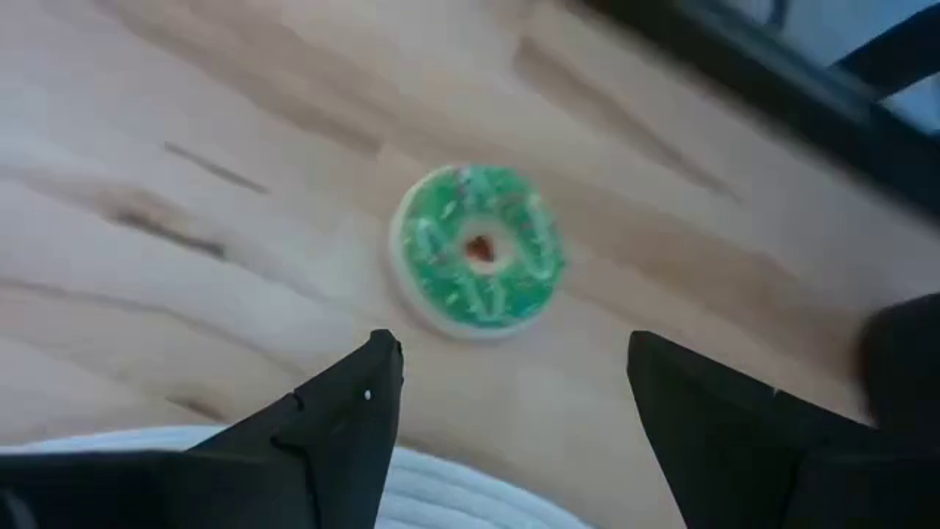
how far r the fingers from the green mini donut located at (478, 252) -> ~30 millimeters
